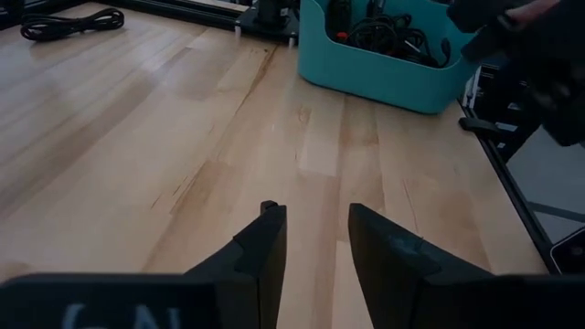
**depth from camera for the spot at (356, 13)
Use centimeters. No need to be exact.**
54

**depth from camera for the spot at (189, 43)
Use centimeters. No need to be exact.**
54

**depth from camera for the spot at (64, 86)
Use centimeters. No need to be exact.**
38

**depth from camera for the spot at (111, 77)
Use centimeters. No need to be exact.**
41

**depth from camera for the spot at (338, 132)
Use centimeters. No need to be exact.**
39

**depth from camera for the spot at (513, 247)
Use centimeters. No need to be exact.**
29

